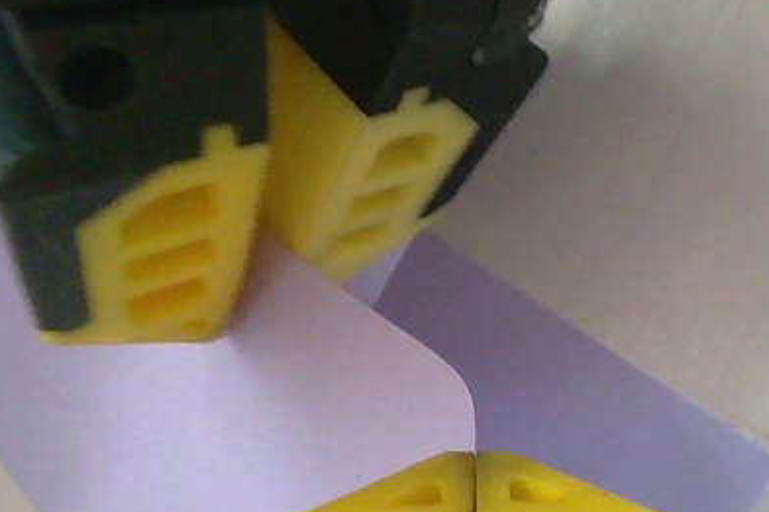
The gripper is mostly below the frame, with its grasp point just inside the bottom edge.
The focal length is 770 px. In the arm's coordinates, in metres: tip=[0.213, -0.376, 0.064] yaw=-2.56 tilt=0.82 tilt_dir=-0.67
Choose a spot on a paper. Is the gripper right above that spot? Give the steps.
Paper: at (562, 403)
Spot straight below the gripper: (565, 481)
Gap right in the image ≈ 0.000 m
Gap up in the image ≈ 0.013 m
Image right, in the arm's axes = (cos(yaw), sin(yaw)) = (cos(-2.56), sin(-2.56)) = (-0.836, -0.549)
Image up, in the arm's axes = (-sin(yaw), cos(yaw)) = (0.549, -0.836)
Move = gap right × image right + gap up × image up = 0.000 × (-0.836, -0.549) + 0.013 × (0.549, -0.836) = (0.007, -0.011) m
Goal = tip + move = (0.213, -0.376) + (0.007, -0.011) = (0.220, -0.387) m
Length of the move = √(0.007² + (-0.011)²) = 0.013 m
Lined up (within 0.02 m)? 0.013 < 0.02, so yes
